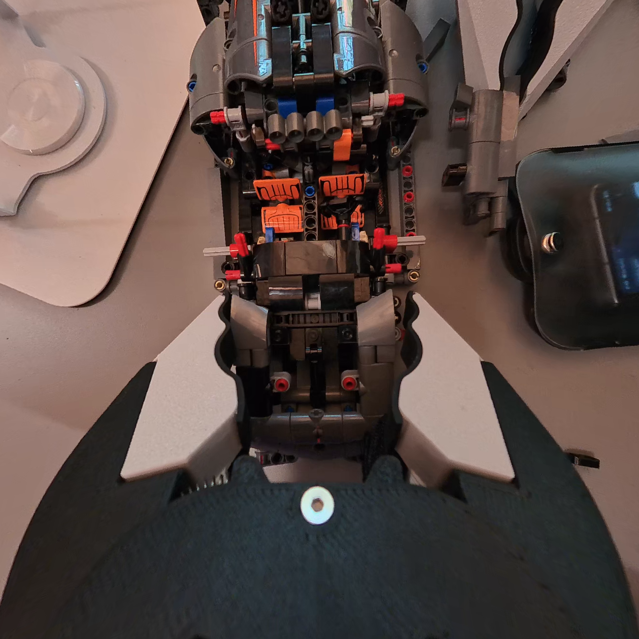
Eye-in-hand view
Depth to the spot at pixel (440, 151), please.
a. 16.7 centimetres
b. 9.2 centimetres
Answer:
a. 16.7 centimetres
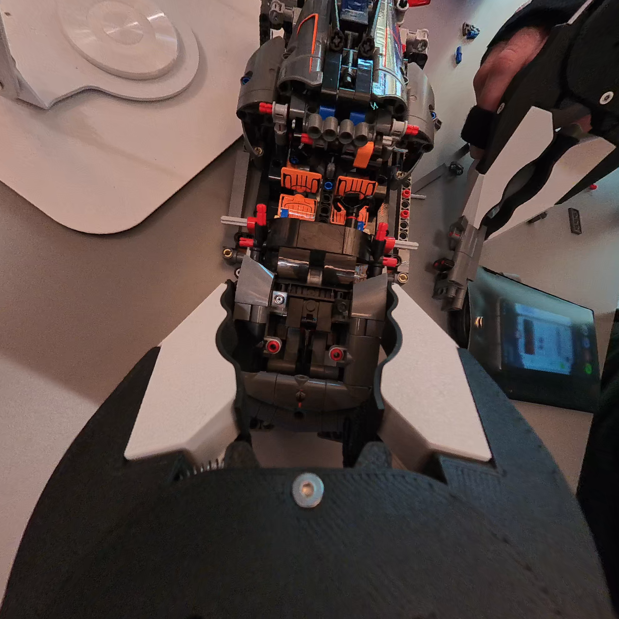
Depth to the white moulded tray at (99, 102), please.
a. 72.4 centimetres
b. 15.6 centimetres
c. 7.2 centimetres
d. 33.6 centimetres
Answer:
b. 15.6 centimetres
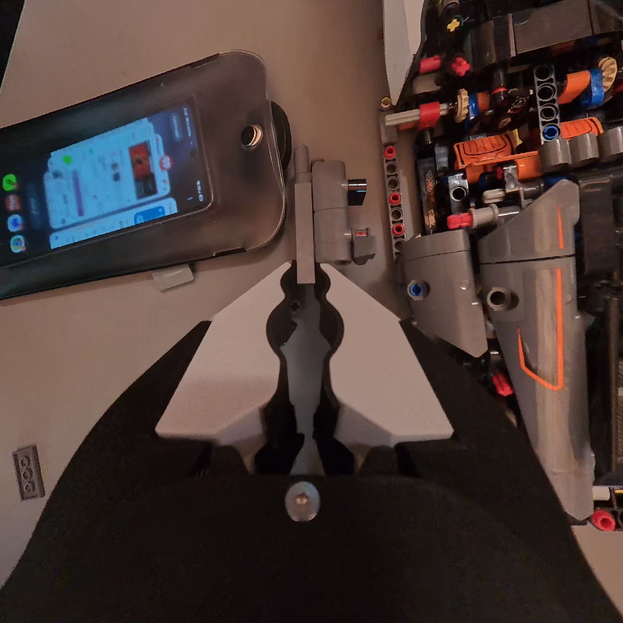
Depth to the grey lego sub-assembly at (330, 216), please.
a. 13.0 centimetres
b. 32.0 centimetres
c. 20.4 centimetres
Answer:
a. 13.0 centimetres
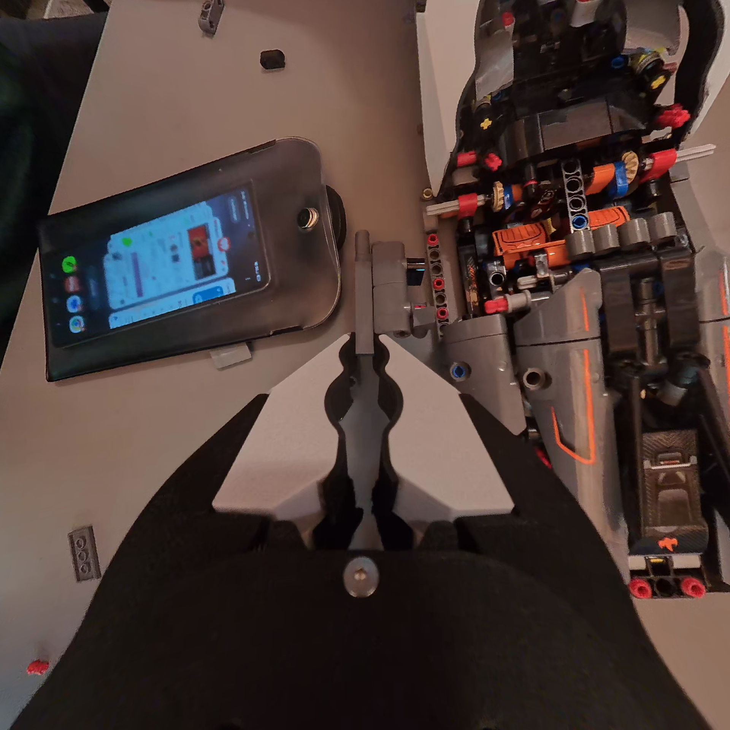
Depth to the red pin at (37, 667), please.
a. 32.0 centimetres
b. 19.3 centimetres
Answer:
b. 19.3 centimetres
